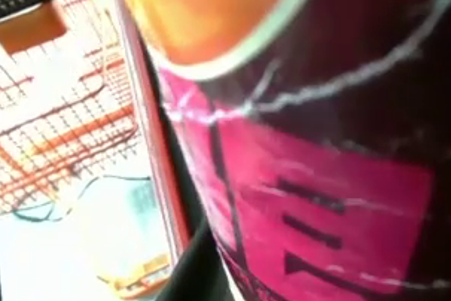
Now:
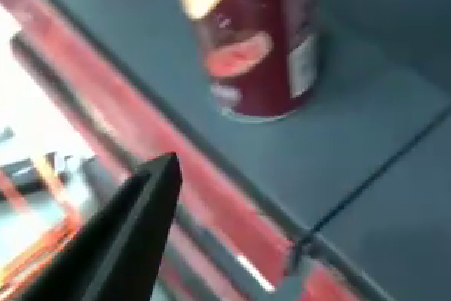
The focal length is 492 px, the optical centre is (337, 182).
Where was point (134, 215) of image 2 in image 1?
on the gripper
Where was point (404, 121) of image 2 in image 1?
out of view
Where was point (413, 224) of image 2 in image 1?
out of view
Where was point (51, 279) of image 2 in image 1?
on the gripper
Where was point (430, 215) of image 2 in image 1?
out of view
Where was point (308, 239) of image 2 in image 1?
out of view
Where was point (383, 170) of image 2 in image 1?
out of view
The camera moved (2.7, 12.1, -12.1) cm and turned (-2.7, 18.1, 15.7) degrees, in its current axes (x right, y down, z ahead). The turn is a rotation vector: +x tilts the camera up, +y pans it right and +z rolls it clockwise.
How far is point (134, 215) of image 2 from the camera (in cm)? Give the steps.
In image 1: it moves with the camera, so can't triangulate
Depth by eye: about 9.6 cm
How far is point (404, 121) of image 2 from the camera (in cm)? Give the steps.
In image 1: out of view, so can't triangulate
Depth by eye: about 29.0 cm
